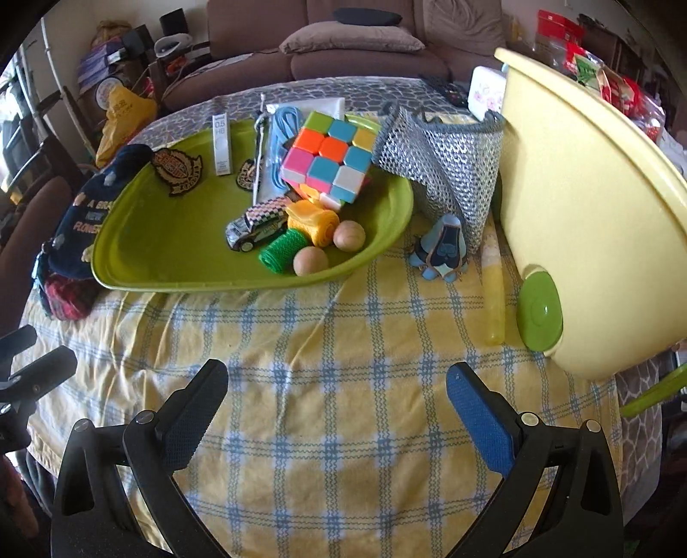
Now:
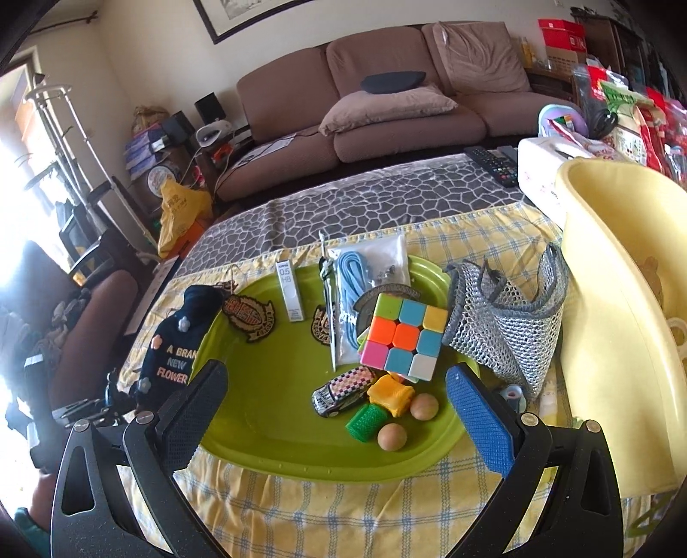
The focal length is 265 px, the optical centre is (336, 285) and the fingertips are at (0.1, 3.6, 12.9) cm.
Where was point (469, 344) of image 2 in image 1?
[400, 157]
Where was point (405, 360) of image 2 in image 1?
[330, 169]
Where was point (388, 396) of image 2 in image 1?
[308, 213]
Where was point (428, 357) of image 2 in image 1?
[355, 170]
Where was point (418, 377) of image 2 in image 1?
[343, 194]
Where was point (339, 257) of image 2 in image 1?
[276, 111]
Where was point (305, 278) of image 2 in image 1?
[238, 131]
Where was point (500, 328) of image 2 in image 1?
[433, 145]
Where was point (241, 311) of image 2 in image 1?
[168, 164]
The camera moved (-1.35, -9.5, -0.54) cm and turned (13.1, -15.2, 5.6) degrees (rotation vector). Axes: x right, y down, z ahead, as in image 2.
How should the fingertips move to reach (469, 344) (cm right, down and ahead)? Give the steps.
Match in image 1: (400, 157)
Lens distortion: too large to triangulate
Depth ≈ 15.9 cm
Right of the camera ≈ 9.0 cm
Down from the camera ≈ 4.0 cm
Offset = (right, down, depth) − fingertips = (9.0, 4.0, 15.9) − (0.1, 3.6, 12.9) = (8.9, 0.4, 3.0) cm
Between the fingers? no
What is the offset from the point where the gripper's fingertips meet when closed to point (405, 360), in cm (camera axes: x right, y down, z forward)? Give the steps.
Match in image 1: (330, 169)
Lens distortion: too large to triangulate
Depth ≈ 18.3 cm
Right of the camera ≈ 5.0 cm
Down from the camera ≈ 5.5 cm
Offset = (right, down, depth) − fingertips = (5.0, 5.5, 18.3) − (0.1, 3.6, 12.9) = (4.9, 1.9, 5.4) cm
Between the fingers? no
